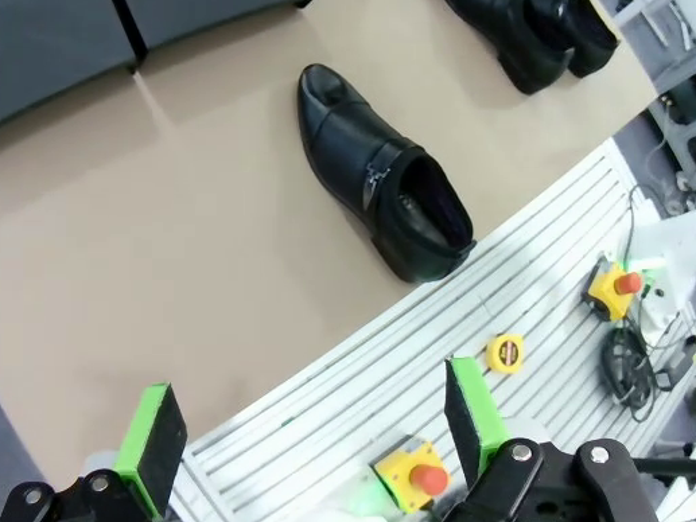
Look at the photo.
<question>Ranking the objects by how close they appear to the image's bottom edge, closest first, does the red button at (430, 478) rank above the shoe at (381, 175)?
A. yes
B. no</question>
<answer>A</answer>
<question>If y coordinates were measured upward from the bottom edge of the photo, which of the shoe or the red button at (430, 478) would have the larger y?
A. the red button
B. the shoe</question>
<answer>B</answer>
